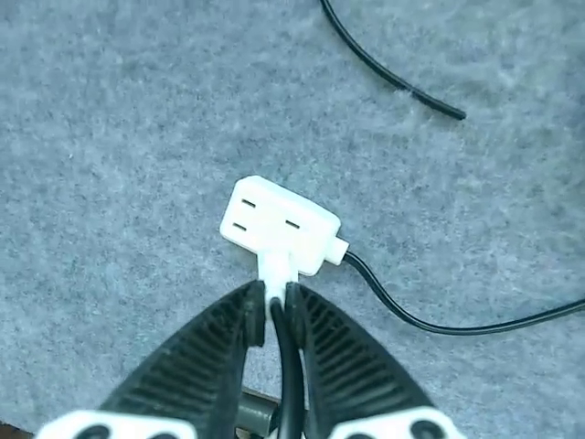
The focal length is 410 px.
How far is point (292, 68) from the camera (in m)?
0.19
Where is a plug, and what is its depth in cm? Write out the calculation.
Location: (267, 219)
Edges: (229, 201), (343, 256)
Size in the image = sqrt((343 - 229)^2 + (256 - 201)^2) = 127 px
Physical size ≈ 5.7 cm
Depth = focal length * physical size / size in the image = 410 * 5.7 / 127 = 18.4 cm
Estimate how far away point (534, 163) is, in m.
0.17
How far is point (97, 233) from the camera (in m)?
0.23
